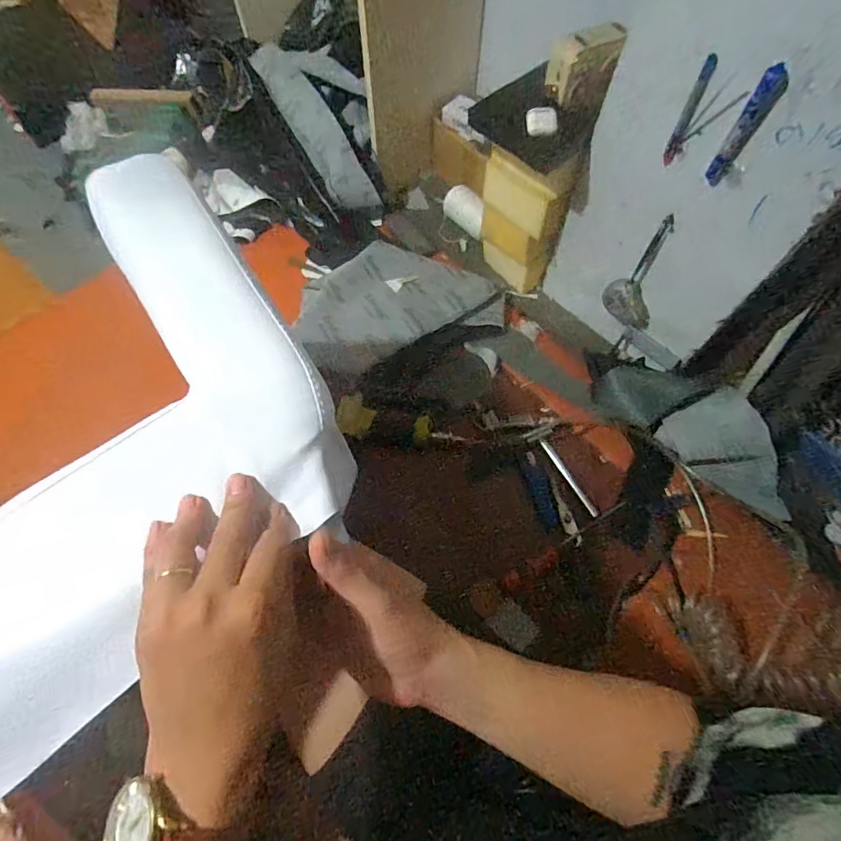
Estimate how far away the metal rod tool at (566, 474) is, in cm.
82.0
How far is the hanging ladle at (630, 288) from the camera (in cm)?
78.0
